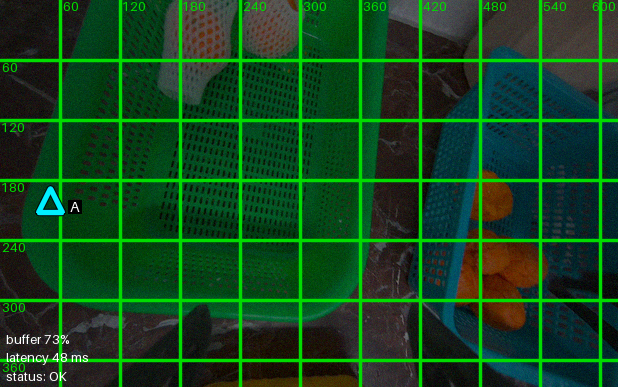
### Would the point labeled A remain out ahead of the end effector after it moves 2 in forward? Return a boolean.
true

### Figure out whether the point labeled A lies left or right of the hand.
left

